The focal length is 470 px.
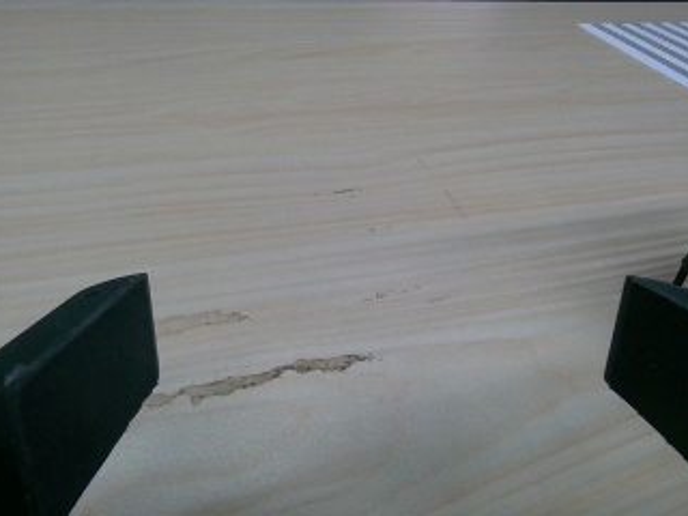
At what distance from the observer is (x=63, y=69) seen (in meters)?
0.263

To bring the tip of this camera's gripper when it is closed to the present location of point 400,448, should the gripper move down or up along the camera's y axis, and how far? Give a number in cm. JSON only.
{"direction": "down", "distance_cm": 4.3}

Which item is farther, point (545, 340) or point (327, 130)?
point (327, 130)

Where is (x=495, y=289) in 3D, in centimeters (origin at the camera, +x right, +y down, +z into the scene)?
(5.5, 1.1, 17.0)

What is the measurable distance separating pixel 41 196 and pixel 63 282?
52 mm

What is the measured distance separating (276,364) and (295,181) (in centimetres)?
9.2

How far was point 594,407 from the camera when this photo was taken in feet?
0.454

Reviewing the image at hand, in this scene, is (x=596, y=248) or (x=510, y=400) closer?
(x=510, y=400)

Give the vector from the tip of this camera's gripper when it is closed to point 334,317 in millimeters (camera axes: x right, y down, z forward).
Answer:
(-12, 12, 41)

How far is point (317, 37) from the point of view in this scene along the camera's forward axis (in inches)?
12.89

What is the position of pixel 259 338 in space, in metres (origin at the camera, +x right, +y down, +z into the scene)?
(-0.027, 0.025, 0.146)

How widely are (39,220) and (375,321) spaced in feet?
0.432

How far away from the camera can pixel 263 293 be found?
15.9 centimetres

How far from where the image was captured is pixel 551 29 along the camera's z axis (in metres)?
0.386

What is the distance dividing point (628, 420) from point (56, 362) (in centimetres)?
14.7

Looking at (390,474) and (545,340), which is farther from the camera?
(545,340)

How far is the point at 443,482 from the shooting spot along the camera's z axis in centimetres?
11.9

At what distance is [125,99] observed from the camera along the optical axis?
9.60 inches

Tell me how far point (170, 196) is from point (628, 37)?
1.312ft

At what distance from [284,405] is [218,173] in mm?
115

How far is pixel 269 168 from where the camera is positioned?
8.28 inches

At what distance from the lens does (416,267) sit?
0.174m

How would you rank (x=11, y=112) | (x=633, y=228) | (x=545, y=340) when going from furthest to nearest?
(x=11, y=112), (x=633, y=228), (x=545, y=340)

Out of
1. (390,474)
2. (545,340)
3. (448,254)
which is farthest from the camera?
(448,254)

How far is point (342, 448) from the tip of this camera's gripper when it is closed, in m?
0.045

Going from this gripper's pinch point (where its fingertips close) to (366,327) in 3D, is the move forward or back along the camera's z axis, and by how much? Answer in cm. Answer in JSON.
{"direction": "forward", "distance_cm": 3.9}

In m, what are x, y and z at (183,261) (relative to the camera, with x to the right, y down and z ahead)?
(-0.057, 0.001, 0.166)
